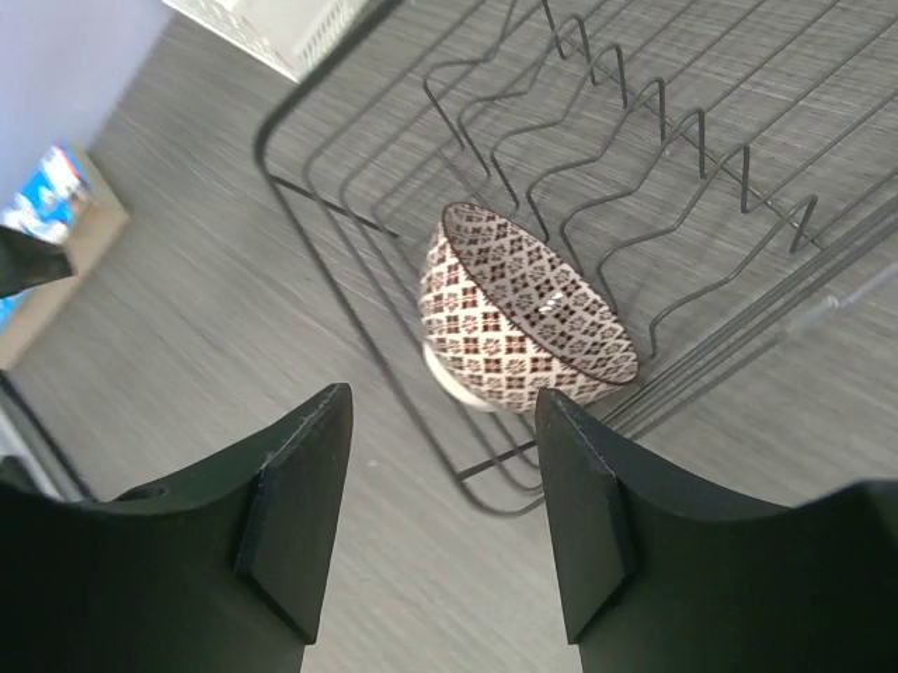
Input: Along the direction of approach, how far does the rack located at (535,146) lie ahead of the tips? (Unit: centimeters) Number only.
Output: 25
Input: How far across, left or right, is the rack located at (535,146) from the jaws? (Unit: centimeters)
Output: right: 6
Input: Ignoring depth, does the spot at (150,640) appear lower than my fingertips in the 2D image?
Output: yes
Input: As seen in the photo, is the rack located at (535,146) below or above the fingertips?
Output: above
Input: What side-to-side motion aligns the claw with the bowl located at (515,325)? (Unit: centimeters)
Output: right: 3
